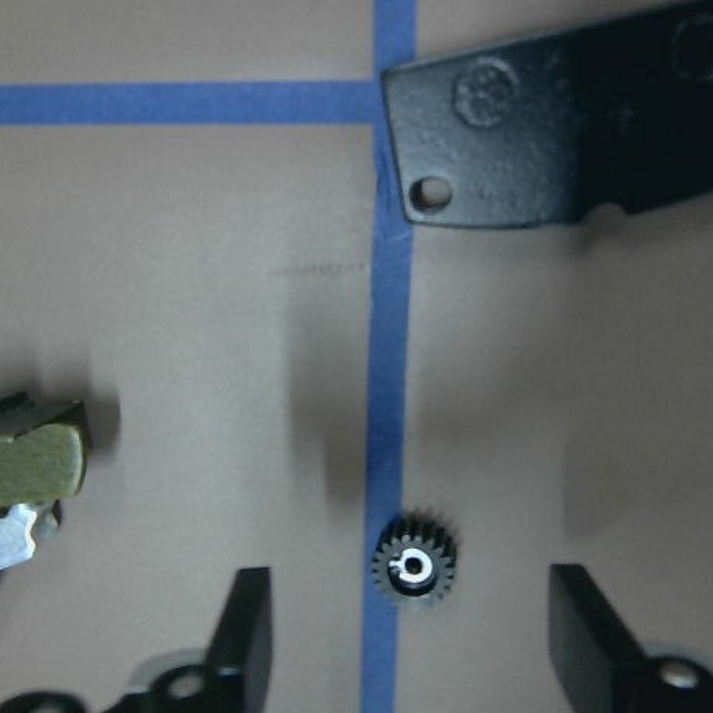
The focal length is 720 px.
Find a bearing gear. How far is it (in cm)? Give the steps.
Position in the image: (416, 551)
Endpoints: (413, 515), (413, 605)
Size in the image = 605 − 515 = 90 px
Physical size ≈ 2.3 cm
Distance = focal length × physical size / size in the image = 720 × 2.3 / 90 = 18.4 cm
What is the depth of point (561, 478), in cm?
18.5
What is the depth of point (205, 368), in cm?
19.4
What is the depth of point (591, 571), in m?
0.189
